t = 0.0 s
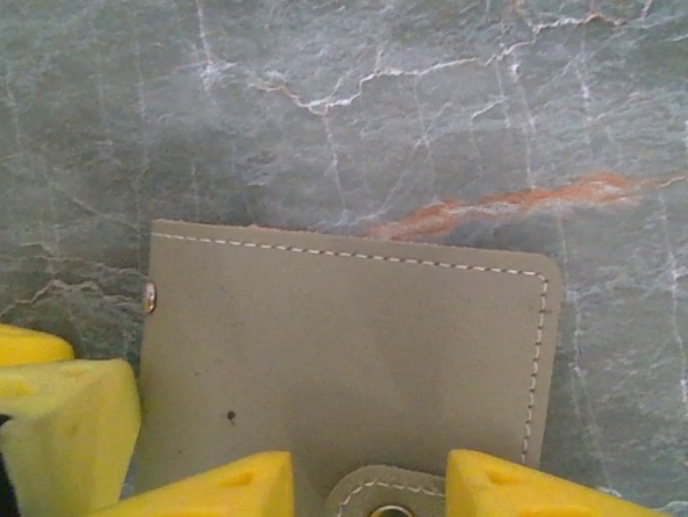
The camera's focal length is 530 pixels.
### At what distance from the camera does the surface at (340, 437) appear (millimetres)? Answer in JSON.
{"estimate_mm": 99}

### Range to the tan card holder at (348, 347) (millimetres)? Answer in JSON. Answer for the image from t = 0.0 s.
{"estimate_mm": 99}

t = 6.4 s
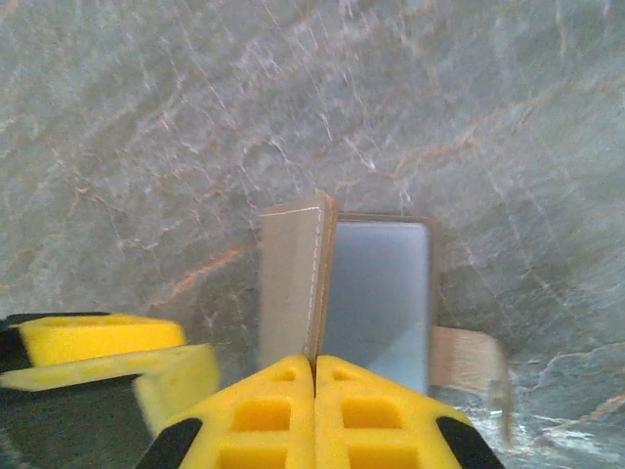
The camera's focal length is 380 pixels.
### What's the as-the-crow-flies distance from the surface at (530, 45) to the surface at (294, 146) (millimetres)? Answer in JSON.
{"estimate_mm": 95}

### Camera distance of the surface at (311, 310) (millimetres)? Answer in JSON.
{"estimate_mm": 107}

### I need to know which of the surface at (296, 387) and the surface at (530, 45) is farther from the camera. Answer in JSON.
{"estimate": "surface at (530, 45)"}

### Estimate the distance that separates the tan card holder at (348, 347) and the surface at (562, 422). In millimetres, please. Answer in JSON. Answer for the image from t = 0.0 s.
{"estimate_mm": 46}

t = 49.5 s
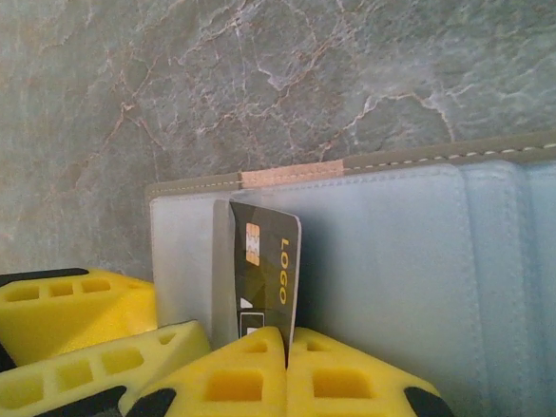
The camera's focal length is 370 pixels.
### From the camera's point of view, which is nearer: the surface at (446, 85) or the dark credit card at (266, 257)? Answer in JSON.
{"estimate": "surface at (446, 85)"}

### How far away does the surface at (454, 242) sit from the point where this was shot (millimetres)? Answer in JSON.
{"estimate_mm": 70}

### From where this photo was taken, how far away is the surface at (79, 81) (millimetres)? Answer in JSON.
{"estimate_mm": 220}

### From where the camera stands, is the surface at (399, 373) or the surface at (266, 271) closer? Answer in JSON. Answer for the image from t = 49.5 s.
{"estimate": "surface at (399, 373)"}

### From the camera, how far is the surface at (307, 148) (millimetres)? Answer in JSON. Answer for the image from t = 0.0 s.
{"estimate_mm": 113}

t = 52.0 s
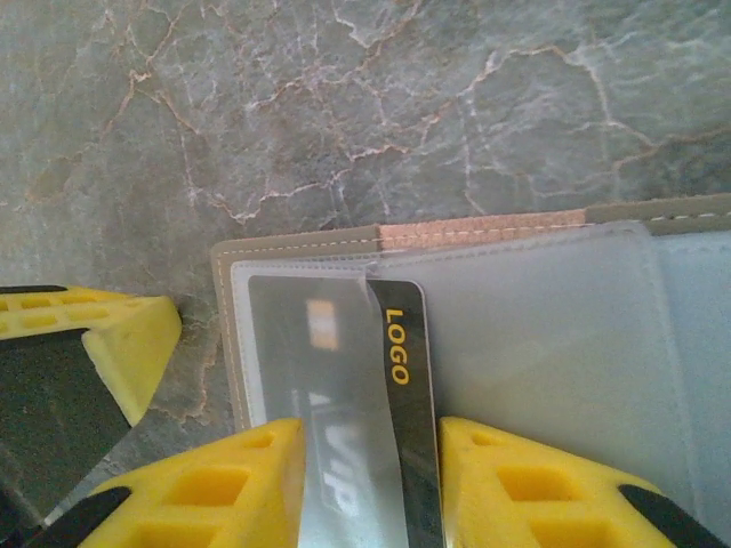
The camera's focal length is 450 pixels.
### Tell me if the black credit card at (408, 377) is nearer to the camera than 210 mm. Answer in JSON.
{"estimate": true}

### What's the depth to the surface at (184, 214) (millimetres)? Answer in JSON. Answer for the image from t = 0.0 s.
{"estimate_mm": 120}

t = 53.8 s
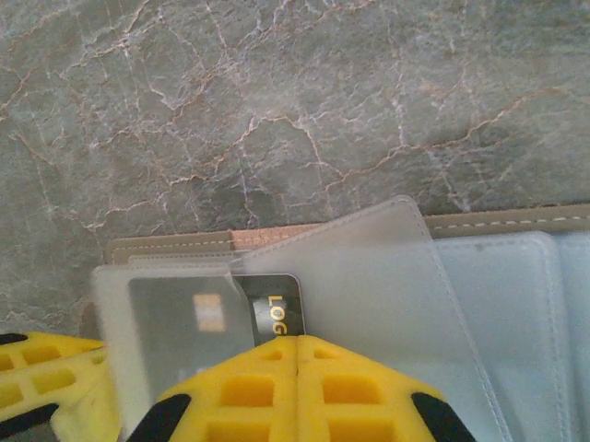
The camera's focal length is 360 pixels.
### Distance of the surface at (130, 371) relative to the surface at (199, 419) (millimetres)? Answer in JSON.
{"estimate_mm": 78}

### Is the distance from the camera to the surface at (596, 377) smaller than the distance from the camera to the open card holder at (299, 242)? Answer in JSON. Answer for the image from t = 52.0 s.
{"estimate": true}

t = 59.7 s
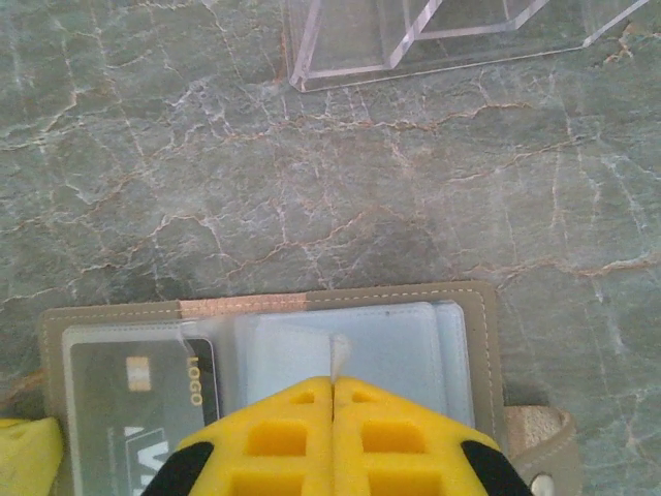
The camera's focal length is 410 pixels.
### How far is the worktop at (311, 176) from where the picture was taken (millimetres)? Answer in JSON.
{"estimate_mm": 136}

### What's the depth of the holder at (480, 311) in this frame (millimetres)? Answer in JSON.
{"estimate_mm": 128}

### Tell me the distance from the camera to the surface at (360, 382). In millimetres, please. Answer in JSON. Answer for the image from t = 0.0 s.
{"estimate_mm": 98}

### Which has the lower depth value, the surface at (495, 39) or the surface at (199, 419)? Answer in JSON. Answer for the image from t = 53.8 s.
{"estimate": "surface at (199, 419)"}

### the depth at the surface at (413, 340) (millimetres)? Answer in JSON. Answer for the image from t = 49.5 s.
{"estimate_mm": 76}

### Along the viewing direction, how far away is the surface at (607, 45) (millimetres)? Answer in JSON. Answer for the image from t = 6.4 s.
{"estimate_mm": 117}

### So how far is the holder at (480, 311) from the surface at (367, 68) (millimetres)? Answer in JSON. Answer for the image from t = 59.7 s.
{"estimate_mm": 87}

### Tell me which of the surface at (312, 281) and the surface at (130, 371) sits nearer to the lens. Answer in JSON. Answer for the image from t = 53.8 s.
{"estimate": "surface at (312, 281)"}

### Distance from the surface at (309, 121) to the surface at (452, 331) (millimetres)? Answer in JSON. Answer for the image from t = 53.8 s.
{"estimate_mm": 66}

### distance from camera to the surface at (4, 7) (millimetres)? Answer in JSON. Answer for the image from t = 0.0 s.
{"estimate_mm": 128}

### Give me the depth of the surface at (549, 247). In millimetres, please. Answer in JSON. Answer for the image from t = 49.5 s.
{"estimate_mm": 62}

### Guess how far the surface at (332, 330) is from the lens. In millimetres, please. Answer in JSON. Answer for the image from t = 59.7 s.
{"estimate_mm": 132}

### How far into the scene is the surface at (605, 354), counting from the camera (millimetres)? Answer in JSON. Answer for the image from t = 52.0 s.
{"estimate_mm": 77}

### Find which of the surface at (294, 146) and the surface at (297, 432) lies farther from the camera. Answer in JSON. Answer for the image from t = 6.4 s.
{"estimate": "surface at (294, 146)"}

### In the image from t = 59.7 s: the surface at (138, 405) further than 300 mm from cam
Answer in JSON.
{"estimate": false}

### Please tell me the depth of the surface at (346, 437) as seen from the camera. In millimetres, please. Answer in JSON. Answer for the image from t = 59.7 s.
{"estimate_mm": 65}

